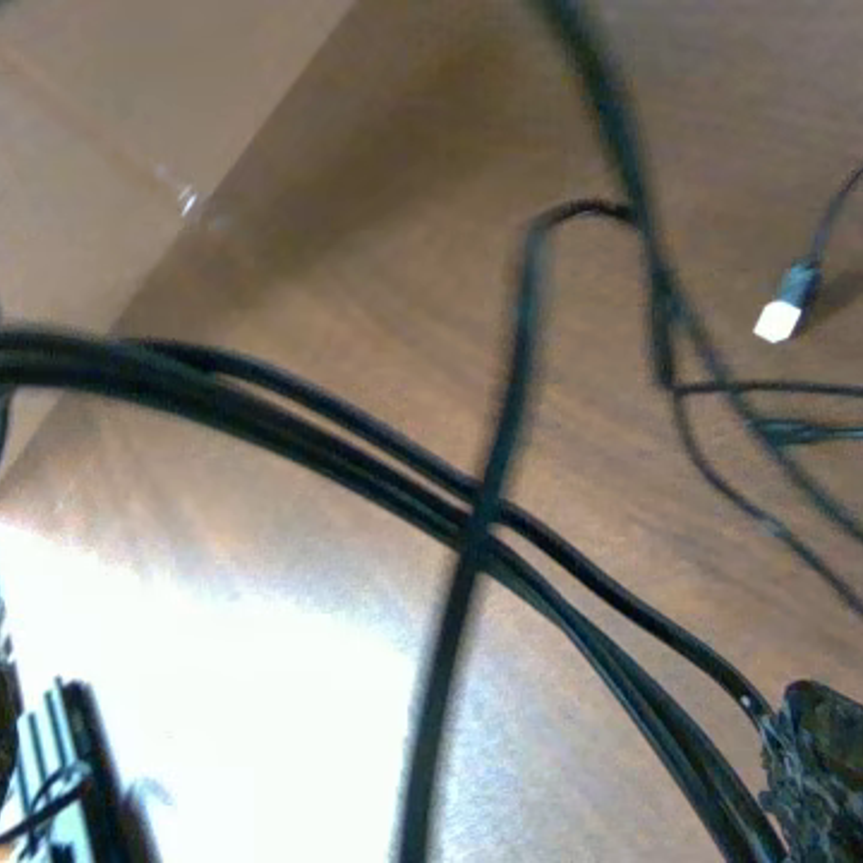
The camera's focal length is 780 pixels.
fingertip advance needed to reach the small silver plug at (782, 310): 24.1 cm
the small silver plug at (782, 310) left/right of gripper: Right
